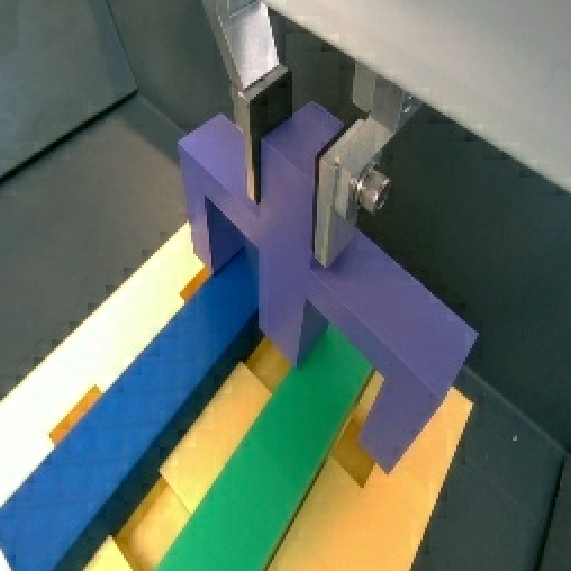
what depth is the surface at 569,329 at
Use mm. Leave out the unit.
244
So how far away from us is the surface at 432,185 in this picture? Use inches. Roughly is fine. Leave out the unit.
11
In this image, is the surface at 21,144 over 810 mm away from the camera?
no
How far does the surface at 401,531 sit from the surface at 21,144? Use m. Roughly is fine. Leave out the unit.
0.46
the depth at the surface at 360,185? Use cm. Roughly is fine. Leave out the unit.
11
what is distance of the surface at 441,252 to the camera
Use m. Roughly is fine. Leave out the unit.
0.28
